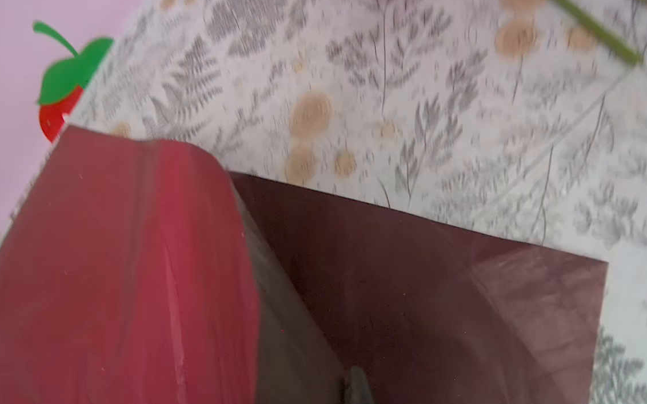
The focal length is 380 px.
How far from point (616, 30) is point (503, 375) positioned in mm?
200

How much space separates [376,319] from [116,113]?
1.203ft

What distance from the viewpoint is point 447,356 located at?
215mm

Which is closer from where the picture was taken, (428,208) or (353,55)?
(428,208)

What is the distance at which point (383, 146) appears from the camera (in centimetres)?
26.7

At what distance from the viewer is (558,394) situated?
18.8 centimetres

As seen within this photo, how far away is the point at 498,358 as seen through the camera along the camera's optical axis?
203 millimetres

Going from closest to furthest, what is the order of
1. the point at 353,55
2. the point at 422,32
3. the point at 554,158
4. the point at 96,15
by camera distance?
the point at 554,158 → the point at 422,32 → the point at 353,55 → the point at 96,15

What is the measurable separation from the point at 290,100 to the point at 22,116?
36.8 cm

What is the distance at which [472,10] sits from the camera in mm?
262

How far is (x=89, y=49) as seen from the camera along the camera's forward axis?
0.50 meters

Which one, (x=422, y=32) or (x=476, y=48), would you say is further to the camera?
(x=422, y=32)

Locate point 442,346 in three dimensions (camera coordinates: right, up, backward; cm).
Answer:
(6.7, -7.5, -21.8)

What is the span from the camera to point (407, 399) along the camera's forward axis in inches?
8.64

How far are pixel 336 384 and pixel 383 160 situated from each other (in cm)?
19.1

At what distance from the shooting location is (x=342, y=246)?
10.36 inches

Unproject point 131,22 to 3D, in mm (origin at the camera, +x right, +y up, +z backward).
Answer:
(-240, 213, -481)
